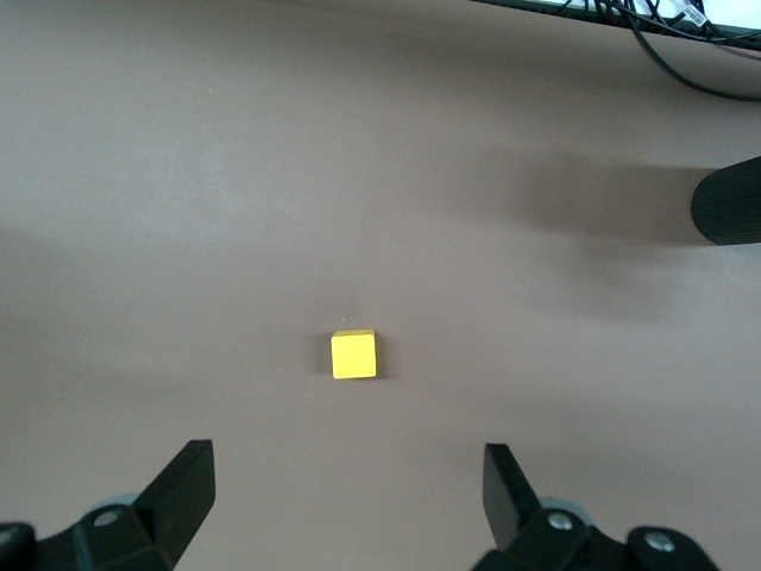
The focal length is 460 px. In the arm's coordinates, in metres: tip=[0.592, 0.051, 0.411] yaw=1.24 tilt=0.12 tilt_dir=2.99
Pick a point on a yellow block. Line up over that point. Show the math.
Yellow block: pixel (353, 353)
Where the gripper would land: (379, 334)
Offset right in the picture ≈ -0.028 m
Offset up in the picture ≈ -0.017 m
Picture right, in the arm's axes = (cos(yaw), sin(yaw)) = (cos(1.24), sin(1.24)) = (0.325, 0.946)
Picture up, in the arm's axes = (-sin(yaw), cos(yaw)) = (-0.946, 0.325)
Move = offset right · picture right + offset up · picture up = -0.028 · (0.325, 0.946) + (-0.017) · (-0.946, 0.325) = (0.007, -0.032) m
Goal = tip + move = (0.592, 0.051) + (0.007, -0.032) = (0.599, 0.019) m
Length of the move = √(0.007² + (-0.032)²) = 0.033 m
Already lined up (within 0.02 m)? 0.033 ≥ 0.02, so no
